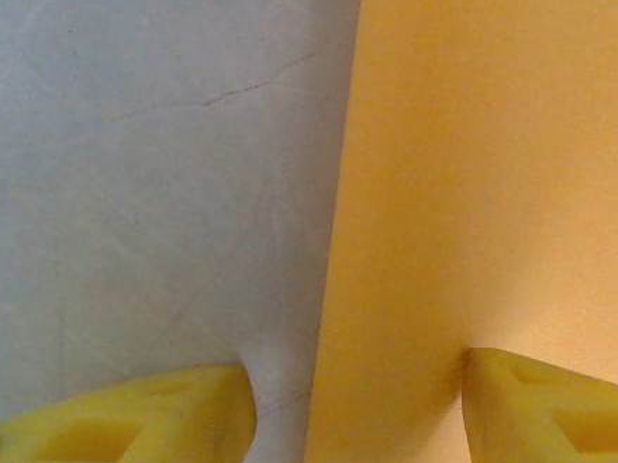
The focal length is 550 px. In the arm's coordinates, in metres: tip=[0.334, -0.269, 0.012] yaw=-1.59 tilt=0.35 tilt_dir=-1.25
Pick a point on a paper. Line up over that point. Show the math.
Paper: pixel (562, 111)
Spot straight below the gripper: (345, 378)
Error right in the image ≈ 0.034 m
Error up in the image ≈ 0.044 m
Image right, in the arm's axes = (cos(yaw), sin(yaw)) = (cos(-1.59), sin(-1.59)) = (-0.019, -1.000)
Image up, in the arm's axes = (-sin(yaw), cos(yaw)) = (1.000, -0.019)
Move = error right × image right + error up × image up = 0.034 × (-0.019, -1.000) + 0.044 × (1.000, -0.019) = (0.043, -0.035) m
Goal = tip + move = (0.334, -0.269) + (0.043, -0.035) = (0.377, -0.304) m
Distance to move = √(0.043² + (-0.035)²) = 0.055 m
Already lined up (within 0.02 m)? 0.055 ≥ 0.02, so no
